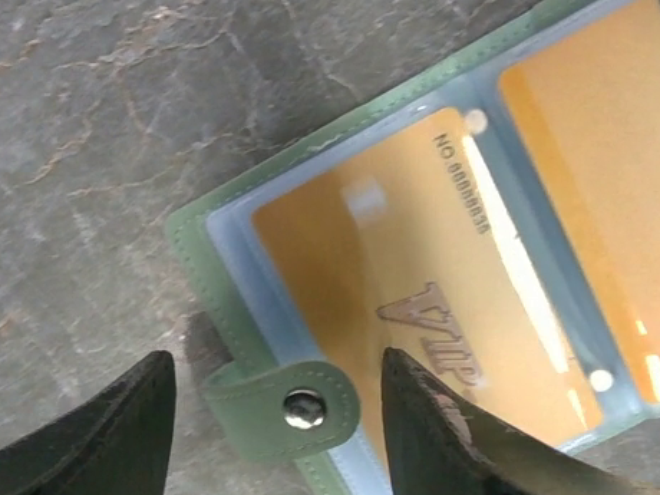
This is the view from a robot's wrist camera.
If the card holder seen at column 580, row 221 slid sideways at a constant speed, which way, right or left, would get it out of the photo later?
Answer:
left
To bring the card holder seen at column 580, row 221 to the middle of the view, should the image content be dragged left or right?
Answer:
left
